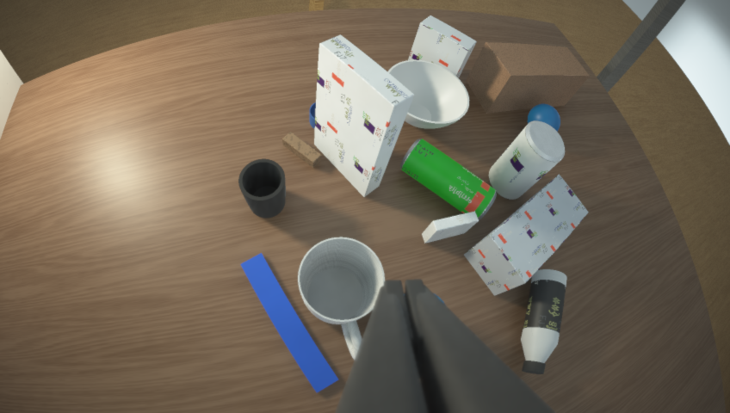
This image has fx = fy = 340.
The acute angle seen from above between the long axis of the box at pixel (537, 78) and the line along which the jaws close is 18 degrees.
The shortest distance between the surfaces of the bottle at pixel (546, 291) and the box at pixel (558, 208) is 1.1 centimeters.
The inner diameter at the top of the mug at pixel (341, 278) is 7.9 centimeters.
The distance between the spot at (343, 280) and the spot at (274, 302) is 8.7 centimeters.
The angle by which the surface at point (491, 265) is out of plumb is 0 degrees.
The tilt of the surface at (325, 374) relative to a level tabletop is 0 degrees.
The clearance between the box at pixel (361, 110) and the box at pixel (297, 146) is 0.9 centimeters.
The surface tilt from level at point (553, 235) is 0 degrees.
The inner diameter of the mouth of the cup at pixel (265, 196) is 4.7 centimeters.
